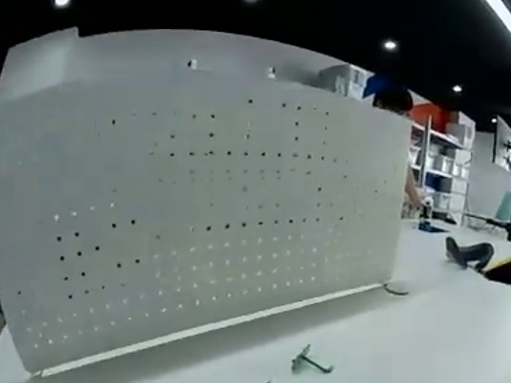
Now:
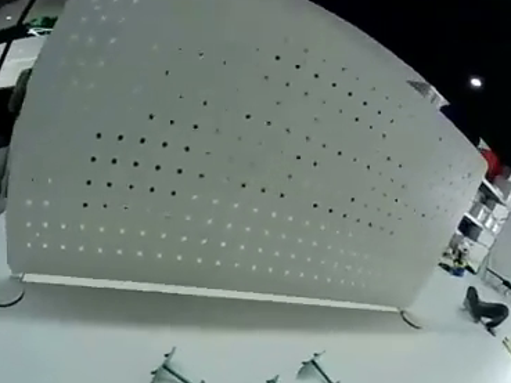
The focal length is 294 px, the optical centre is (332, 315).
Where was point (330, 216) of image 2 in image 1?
[279, 226]
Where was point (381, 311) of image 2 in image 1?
[363, 292]
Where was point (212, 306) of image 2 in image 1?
[205, 340]
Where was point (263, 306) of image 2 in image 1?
[250, 325]
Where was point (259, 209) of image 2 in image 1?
[214, 244]
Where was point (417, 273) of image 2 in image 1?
[385, 245]
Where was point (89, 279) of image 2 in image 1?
[96, 356]
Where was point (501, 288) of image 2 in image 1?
[487, 227]
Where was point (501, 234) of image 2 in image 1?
[471, 176]
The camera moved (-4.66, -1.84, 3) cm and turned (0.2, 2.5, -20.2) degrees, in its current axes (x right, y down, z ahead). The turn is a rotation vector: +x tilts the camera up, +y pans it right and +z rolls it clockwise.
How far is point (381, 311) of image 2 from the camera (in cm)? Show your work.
Same point in image 1: (363, 292)
Lens distortion: small
Without the rotation = (363, 292) rotated by (-0.2, -2.5, 20.2) degrees = (356, 303)
Shift in x = 356 − 381 = -25 px
Pixels from centre = 356 − 332 = 24 px
Depth = (focal length × move right − pixels from centre × move ahead) / shift = (294 × (-4.66) − 24 × 3) / (-25) = (-1370.04 − 72) / (-25) = -1442.04 / (-25) = 57.7 cm
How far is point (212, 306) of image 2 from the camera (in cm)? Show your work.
Same point in image 1: (205, 340)
Lens distortion: too large to triangulate
Depth ≈ 35.5 cm
